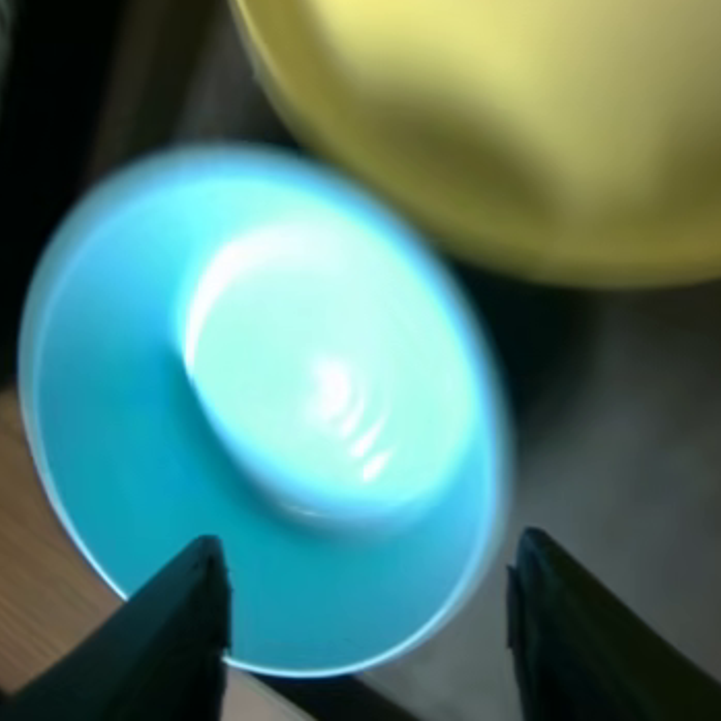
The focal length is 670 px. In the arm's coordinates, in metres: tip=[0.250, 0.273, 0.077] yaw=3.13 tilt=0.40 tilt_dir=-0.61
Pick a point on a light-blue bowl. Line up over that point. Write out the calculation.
Light-blue bowl: at (360, 548)
Spot straight below the gripper: (459, 431)
Error right in the picture ≈ -0.026 m
Error up in the picture ≈ -0.036 m
Picture right, in the arm's axes = (cos(yaw), sin(yaw)) = (cos(3.13), sin(3.13)) = (-1.000, 0.012)
Picture up, in the arm's axes = (-sin(yaw), cos(yaw)) = (-0.012, -1.000)
Move = error right × picture right + error up × picture up = -0.026 × (-1.000, 0.012) + (-0.036) × (-0.012, -1.000) = (0.026, 0.036) m
Target = tip + move = (0.250, 0.273) + (0.026, 0.036) = (0.276, 0.309) m
Length of the move = √(0.026² + 0.036²) = 0.044 m
Lined up before moving (within 0.02 m)? 0.044 ≥ 0.02, so no
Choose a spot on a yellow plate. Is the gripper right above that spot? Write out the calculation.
Yellow plate: at (627, 131)
Spot straight below the gripper: (459, 431)
Error right in the picture ≈ 0.033 m
Error up in the picture ≈ 0.069 m
Picture right, in the arm's axes = (cos(yaw), sin(yaw)) = (cos(3.13), sin(3.13)) = (-1.000, 0.012)
Picture up, in the arm's axes = (-sin(yaw), cos(yaw)) = (-0.012, -1.000)
Move = error right × picture right + error up × picture up = 0.033 × (-1.000, 0.012) + 0.069 × (-0.012, -1.000) = (-0.034, -0.069) m
Target = tip + move = (0.250, 0.273) + (-0.034, -0.069) = (0.216, 0.204) m
Length of the move = √((-0.034)² + (-0.069)²) = 0.077 m
Lined up (within 0.02 m)? 0.077 ≥ 0.02, so no
